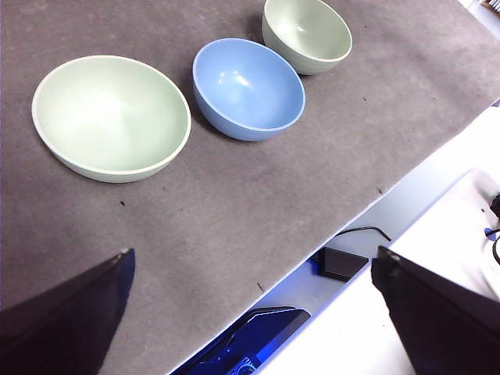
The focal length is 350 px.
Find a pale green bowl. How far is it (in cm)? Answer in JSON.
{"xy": [112, 117], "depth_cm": 38.2}
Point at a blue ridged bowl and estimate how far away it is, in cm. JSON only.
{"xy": [248, 87], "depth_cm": 47.2}
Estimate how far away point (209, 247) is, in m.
0.359
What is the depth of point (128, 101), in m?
0.386
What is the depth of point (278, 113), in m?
0.448
